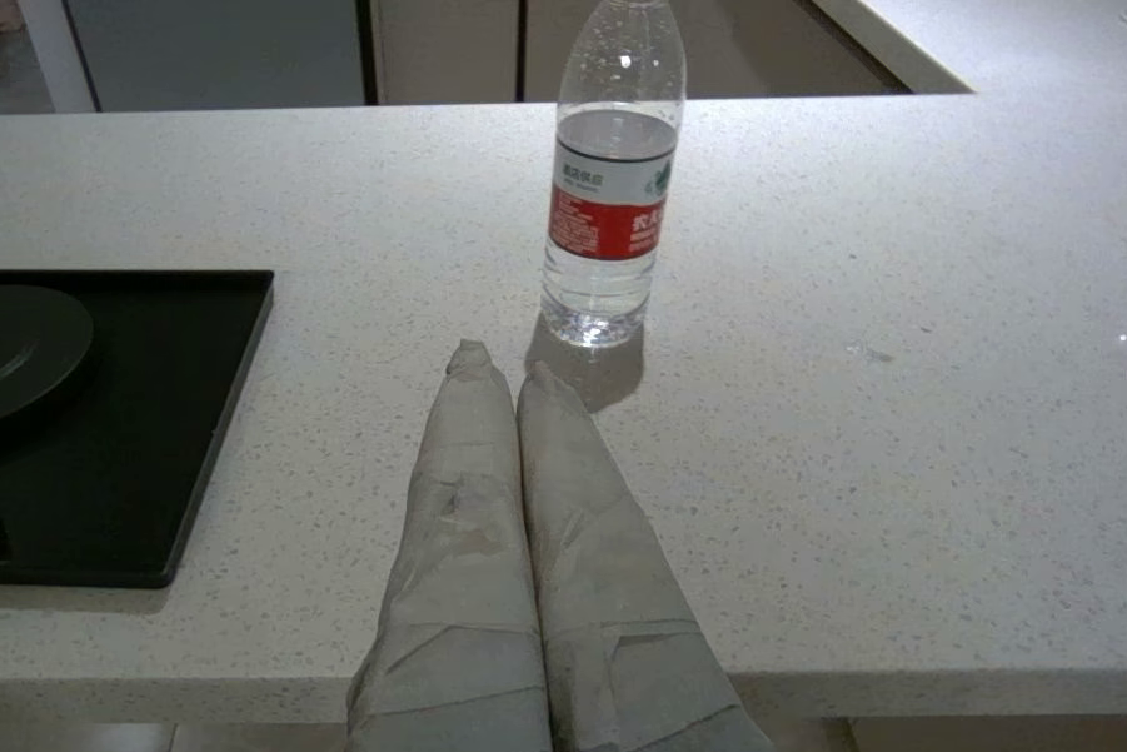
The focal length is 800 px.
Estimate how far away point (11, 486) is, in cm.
39.0
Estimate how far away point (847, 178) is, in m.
0.606
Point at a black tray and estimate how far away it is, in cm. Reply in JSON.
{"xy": [93, 486], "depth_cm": 38.9}
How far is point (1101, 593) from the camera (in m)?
0.340
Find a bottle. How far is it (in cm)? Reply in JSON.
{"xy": [621, 101], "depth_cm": 38.0}
